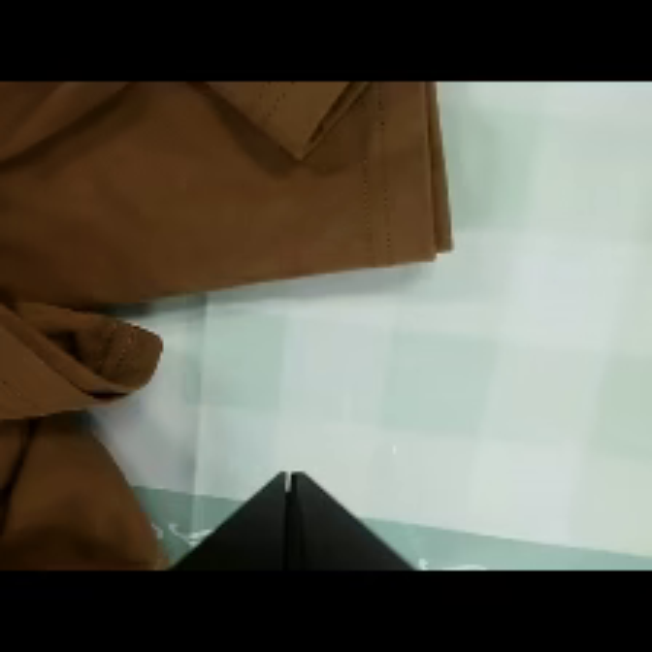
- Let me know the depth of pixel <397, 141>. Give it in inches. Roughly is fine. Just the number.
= 9
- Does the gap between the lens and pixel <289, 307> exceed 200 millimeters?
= Yes
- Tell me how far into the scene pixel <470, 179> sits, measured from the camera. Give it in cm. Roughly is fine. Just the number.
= 24
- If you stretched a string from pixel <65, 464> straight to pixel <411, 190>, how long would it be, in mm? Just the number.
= 170
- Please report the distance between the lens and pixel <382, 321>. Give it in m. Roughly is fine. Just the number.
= 0.26
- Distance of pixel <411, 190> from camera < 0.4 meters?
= Yes
